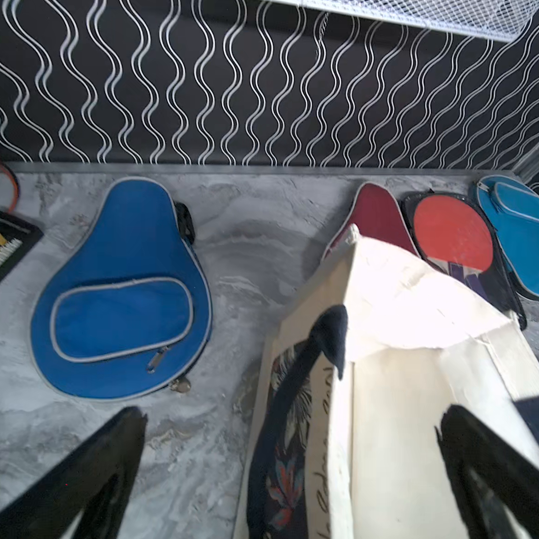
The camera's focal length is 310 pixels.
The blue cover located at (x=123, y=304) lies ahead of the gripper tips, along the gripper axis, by 9.3 inches.
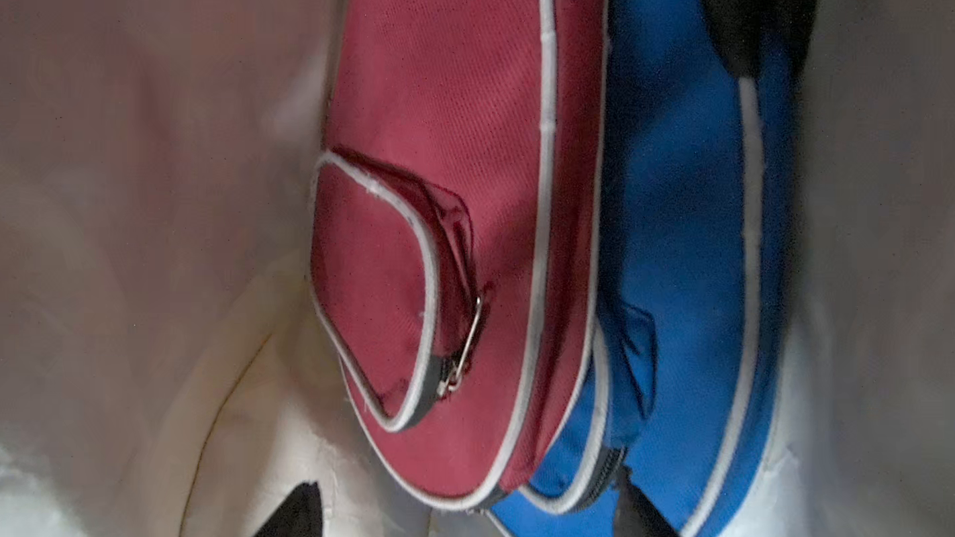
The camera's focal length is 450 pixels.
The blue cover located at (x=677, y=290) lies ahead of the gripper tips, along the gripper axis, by 2.0 inches.
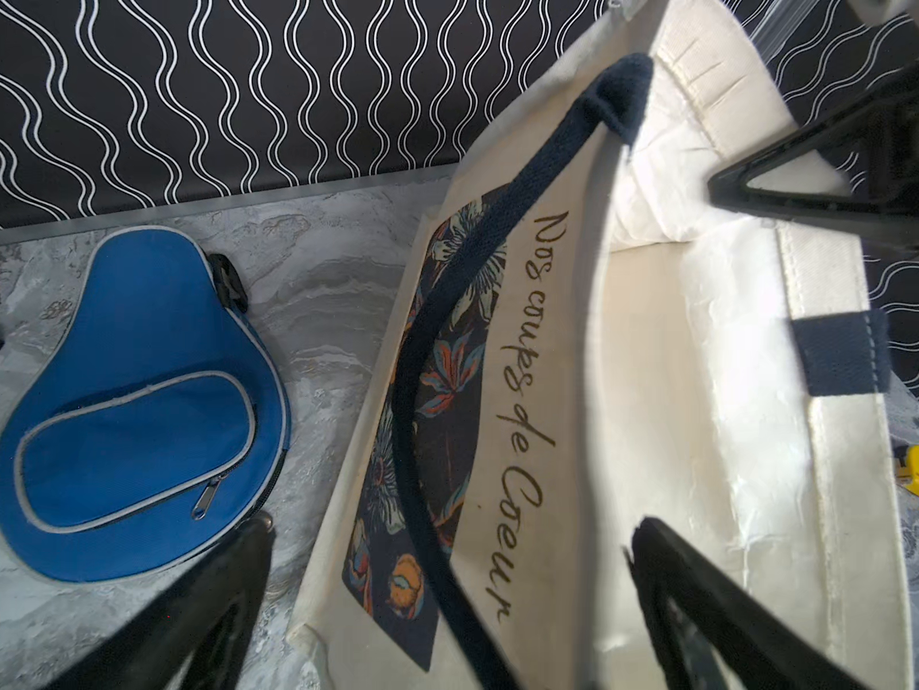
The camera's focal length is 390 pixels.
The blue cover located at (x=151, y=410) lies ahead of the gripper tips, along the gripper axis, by 6.9 inches.
